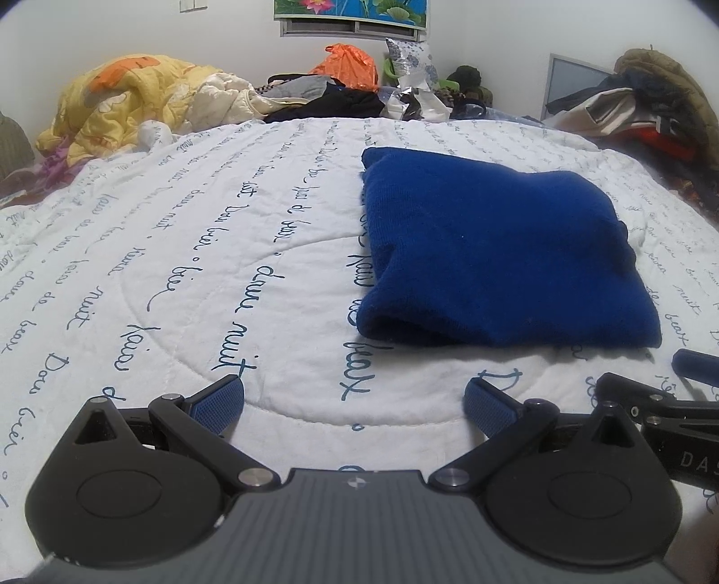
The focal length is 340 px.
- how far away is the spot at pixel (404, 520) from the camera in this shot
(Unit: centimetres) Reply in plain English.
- The range from the camera to the spot at pixel (404, 520) is 4.8 cm.
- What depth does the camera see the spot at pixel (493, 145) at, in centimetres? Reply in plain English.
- In camera coordinates, the spot at pixel (493, 145) has a depth of 53.6 cm.
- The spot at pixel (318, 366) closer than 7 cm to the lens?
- No
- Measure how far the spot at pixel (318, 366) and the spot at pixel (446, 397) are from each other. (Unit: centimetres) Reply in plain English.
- The spot at pixel (318, 366) and the spot at pixel (446, 397) sit about 6.2 cm from each other.
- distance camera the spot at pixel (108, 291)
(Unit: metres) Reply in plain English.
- Looking through the camera, the spot at pixel (108, 291) is about 0.198 m away.
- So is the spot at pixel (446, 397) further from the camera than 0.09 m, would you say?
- Yes
